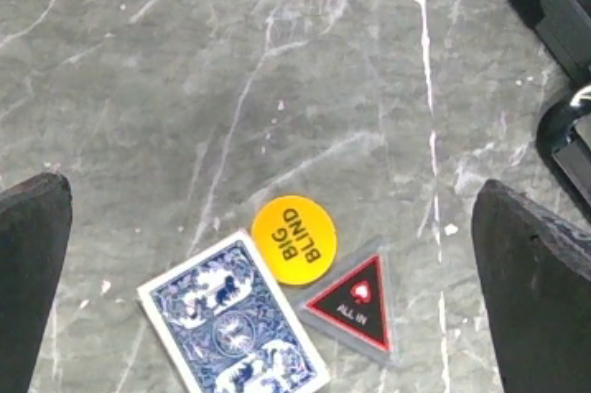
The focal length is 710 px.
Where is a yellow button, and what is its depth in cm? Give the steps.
Location: (295, 232)
Opposite edges: (276, 200), (317, 277)
Size in the image = √((317 - 276)² + (277 - 200)²) = 87 px
True size ≈ 4.8 cm
Depth = focal length × true size / size in the image = 710 × 4.8 / 87 = 39.2 cm
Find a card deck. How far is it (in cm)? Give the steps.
Location: (237, 342)
Opposite edges: (179, 371), (290, 309)
Size in the image = √((290 - 179)² + (371 - 309)²) = 127 px
True size ≈ 6.3 cm
Depth = focal length × true size / size in the image = 710 × 6.3 / 127 = 35.2 cm
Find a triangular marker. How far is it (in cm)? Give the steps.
Location: (343, 306)
Opposite edges: (299, 310), (389, 301)
Size in the image = √((389 - 299)² + (310 - 301)²) = 90 px
True size ≈ 5.1 cm
Depth = focal length × true size / size in the image = 710 × 5.1 / 90 = 40.2 cm
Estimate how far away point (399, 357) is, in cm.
39.6
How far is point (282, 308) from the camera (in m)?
0.37
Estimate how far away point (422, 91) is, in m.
0.46
